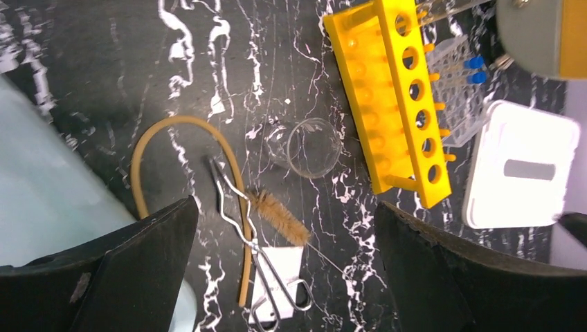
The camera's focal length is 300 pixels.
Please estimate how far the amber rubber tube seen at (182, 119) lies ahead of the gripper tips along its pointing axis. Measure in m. 0.142 meters
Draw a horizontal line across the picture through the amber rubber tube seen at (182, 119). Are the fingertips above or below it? below
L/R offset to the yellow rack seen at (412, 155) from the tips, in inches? 5.3 inches to the right
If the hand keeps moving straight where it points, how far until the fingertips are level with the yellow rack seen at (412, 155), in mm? 131 millimeters
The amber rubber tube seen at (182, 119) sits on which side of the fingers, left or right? left
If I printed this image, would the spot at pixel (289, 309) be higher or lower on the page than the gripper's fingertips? lower
